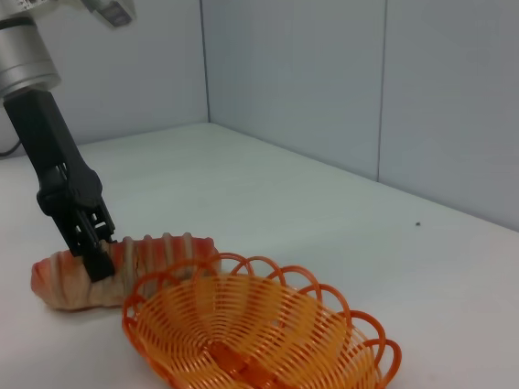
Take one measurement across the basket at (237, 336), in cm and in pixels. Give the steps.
True span: about 14.7 cm
Edges: (124, 327), (382, 327)
Span in pixels = 382 - 124 = 258 px
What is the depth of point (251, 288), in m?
0.389
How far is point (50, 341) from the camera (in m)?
0.398
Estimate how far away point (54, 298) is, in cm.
41.4
